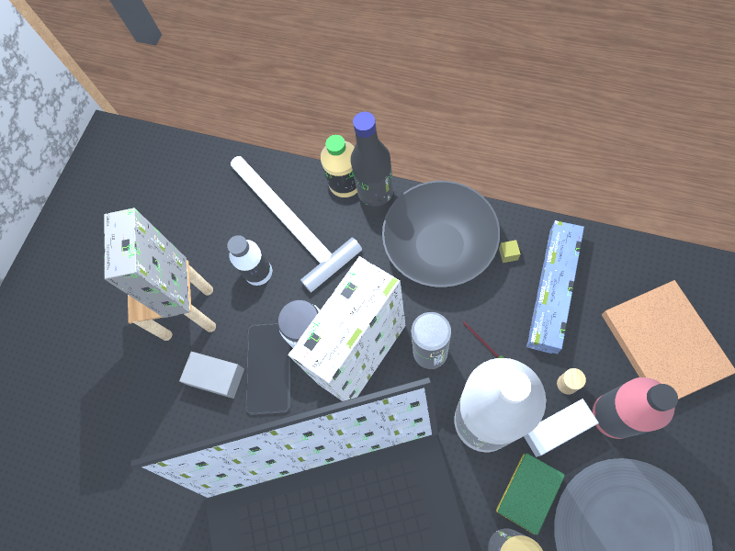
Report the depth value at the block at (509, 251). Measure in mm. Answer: 904 millimeters.
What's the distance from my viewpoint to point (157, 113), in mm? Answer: 1888 millimeters.
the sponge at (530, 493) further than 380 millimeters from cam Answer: Yes.
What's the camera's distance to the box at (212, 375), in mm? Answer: 868 millimeters.
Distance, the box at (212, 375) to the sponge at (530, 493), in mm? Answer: 488 millimeters.
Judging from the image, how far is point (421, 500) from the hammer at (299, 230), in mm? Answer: 460 millimeters.
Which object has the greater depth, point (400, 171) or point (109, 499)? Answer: Point (400, 171).
